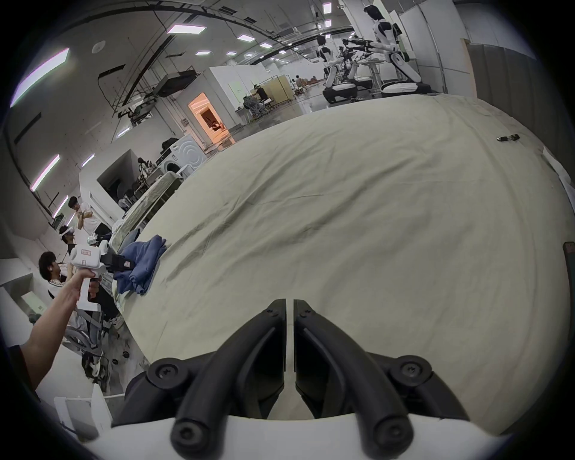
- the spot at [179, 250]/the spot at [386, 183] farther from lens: spot at [179, 250]
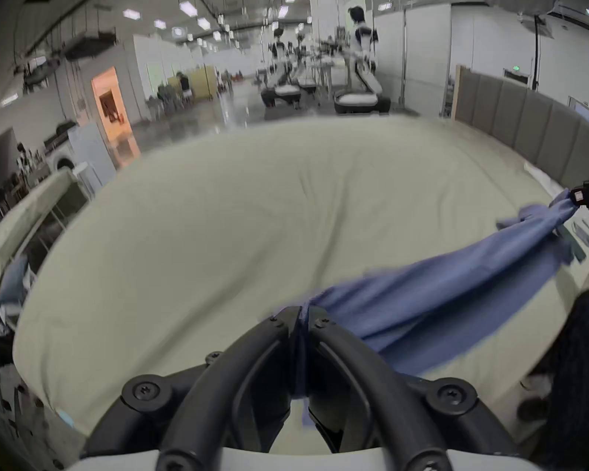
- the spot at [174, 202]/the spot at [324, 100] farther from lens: spot at [324, 100]
